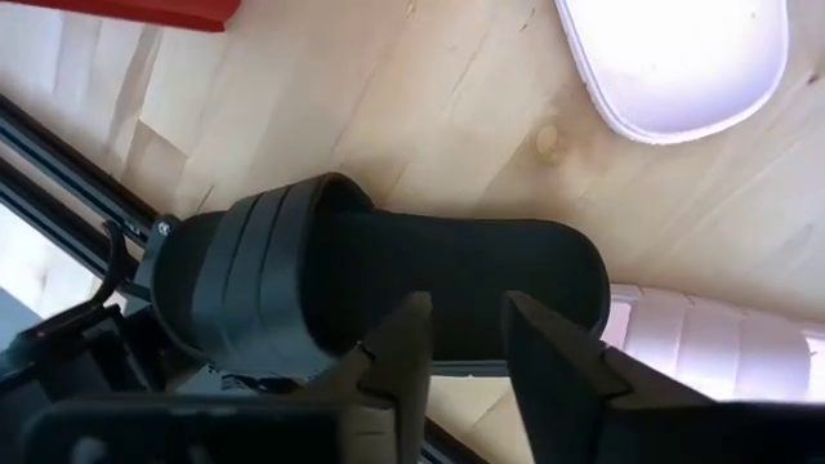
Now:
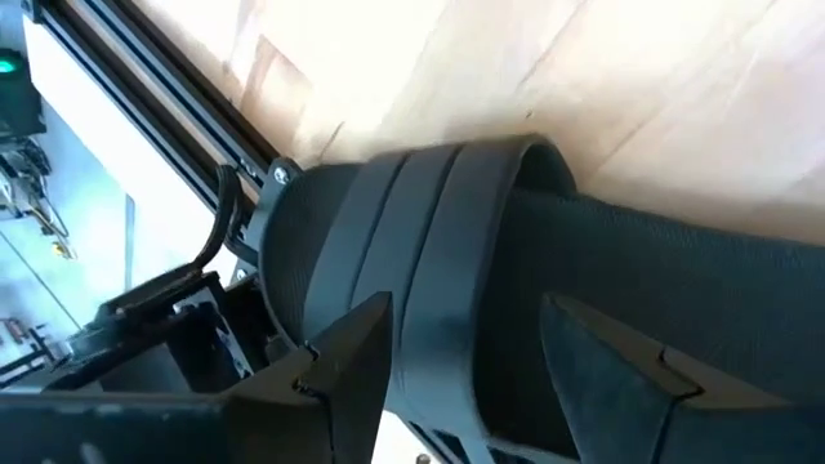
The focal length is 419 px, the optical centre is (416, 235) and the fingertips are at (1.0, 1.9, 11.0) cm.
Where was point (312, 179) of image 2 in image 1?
[189, 228]
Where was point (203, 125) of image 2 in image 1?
[87, 198]
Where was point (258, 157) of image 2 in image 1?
[141, 217]
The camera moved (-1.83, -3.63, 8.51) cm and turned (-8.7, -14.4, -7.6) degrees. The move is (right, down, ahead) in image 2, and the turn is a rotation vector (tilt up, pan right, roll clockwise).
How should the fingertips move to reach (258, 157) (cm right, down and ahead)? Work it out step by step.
Match in image 1: (141, 217)
Lens distortion: small
With the camera's turn undone = (141, 217) rotated by (8.7, 14.4, 7.6) degrees = (276, 132)
Shift in y = 132 - 157 = -25 px
Pixels from centre = 132 - 235 = -103 px
Depth = (focal length × move down - pixels from centre × move ahead) / shift = (419 × (-3.63) - (-103) × 8.51) / (-25) = (-1520.97 - (-876.53)) / (-25) = -644.44 / (-25) = 25.8 cm
Right of the camera = (x - centre x) × depth / focal length = (258 - 416) × 25.8 / 419 = -9.7 cm
Down from the camera = (y - centre y) × depth / focal length = (157 - 235) × 25.8 / 419 = -4.8 cm
From the fingertips = (right, down, depth) - fingertips = (-9.7, -4.8, 25.8) - (1.0, 1.9, 11.0) = (-10.7, -6.7, 14.8) cm
Between the fingers? no
